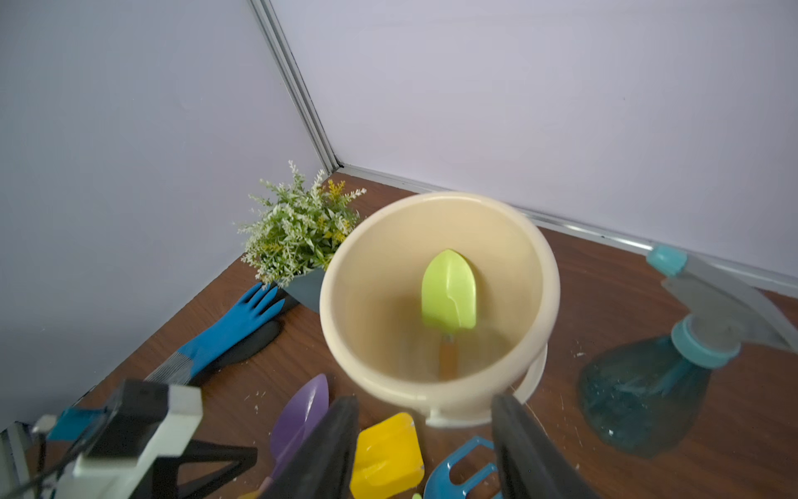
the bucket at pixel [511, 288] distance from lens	29.2 cm
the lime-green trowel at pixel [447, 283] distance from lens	36.0 cm
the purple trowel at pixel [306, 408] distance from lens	38.5 cm
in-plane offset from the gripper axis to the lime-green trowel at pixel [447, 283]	right 4.3 cm, down 10.8 cm
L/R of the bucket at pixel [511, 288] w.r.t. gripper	right
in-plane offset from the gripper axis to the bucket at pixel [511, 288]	right 10.1 cm, down 7.5 cm
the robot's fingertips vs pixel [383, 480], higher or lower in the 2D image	higher
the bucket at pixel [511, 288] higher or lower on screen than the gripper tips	higher
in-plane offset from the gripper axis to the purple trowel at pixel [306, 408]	left 14.9 cm, down 26.4 cm
